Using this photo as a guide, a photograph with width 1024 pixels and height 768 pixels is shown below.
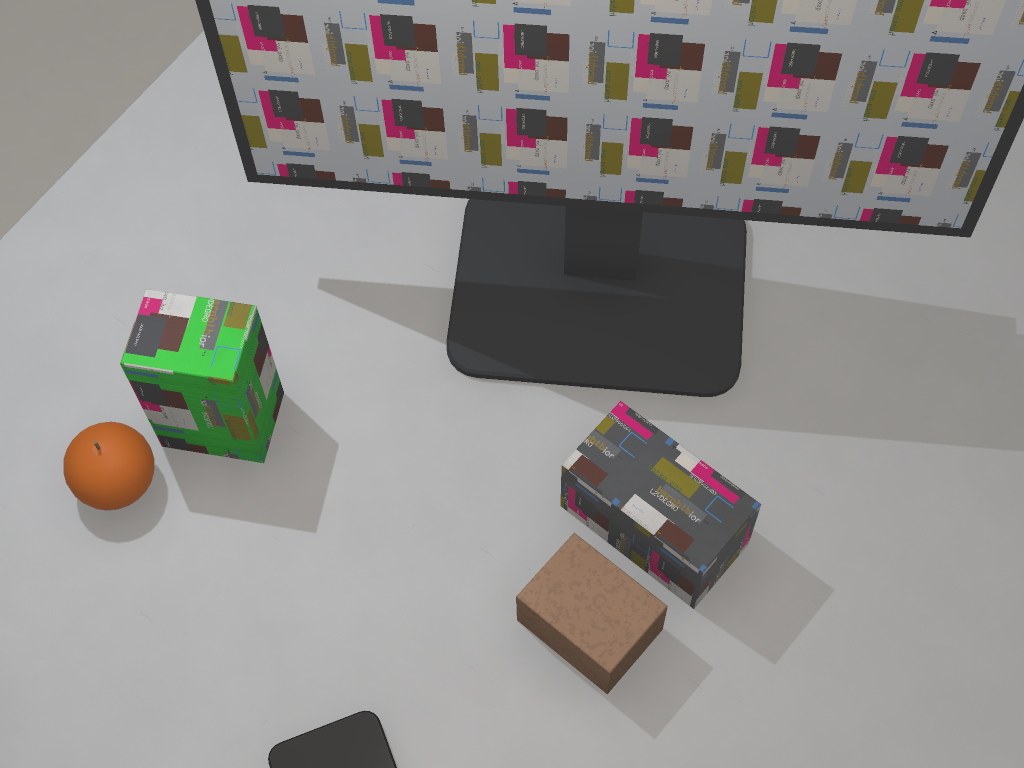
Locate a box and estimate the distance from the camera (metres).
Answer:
(657,503), 1.031 metres

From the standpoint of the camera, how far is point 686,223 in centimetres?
120.7

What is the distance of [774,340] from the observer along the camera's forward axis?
116.9cm

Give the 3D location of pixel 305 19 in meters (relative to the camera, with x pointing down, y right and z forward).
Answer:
(-0.220, -0.125, 0.939)

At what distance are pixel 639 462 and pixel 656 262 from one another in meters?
0.208

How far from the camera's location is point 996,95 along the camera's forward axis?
93.5cm

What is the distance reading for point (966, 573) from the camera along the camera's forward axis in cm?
108.1

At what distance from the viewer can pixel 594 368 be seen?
114.9cm

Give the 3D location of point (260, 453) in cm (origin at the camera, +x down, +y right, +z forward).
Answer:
(5.0, -18.0, 111.3)

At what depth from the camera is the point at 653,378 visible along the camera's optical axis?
1144 mm

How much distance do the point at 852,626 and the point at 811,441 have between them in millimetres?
141

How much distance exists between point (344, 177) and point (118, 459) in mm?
250

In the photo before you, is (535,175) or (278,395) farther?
(278,395)

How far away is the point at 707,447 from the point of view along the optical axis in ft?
3.703

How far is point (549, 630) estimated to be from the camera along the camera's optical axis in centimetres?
103.0

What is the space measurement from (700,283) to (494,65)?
0.971ft

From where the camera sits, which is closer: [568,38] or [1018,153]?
[568,38]

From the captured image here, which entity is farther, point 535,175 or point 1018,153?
point 1018,153
